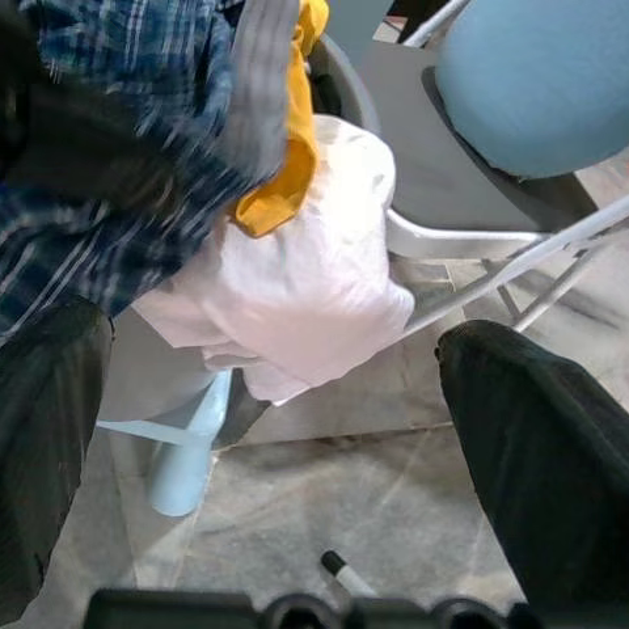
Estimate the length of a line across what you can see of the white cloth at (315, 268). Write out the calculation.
True size: about 15.4 cm
Edge pixels: (219, 369), (392, 190)
Apparent size = sqrt((392 - 219)^2 + (369 - 190)^2) = 249 px
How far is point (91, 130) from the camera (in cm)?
13.8
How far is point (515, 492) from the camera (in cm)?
8.0
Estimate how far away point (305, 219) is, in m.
0.28
